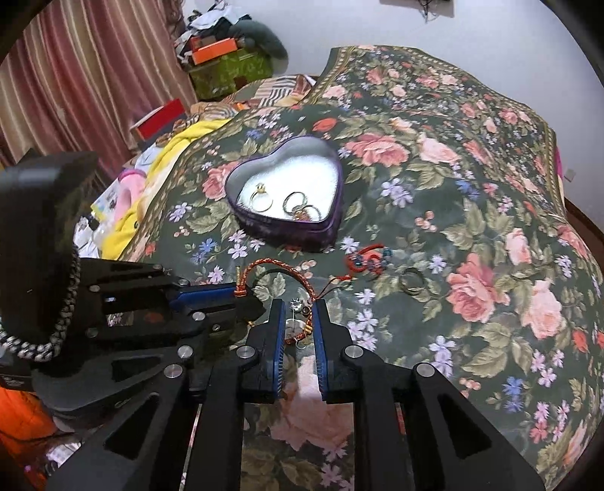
Determine the distance from the surface at (420, 234) to the surface at (185, 293). Measure in centimetres.
17.7 centimetres
Estimate the distance from the camera to the surface at (290, 270). Measure in centimetres.
17.2 centimetres
I want to know how far the surface at (185, 293) is from the camera. Measure in centimetres.
13.3 centimetres
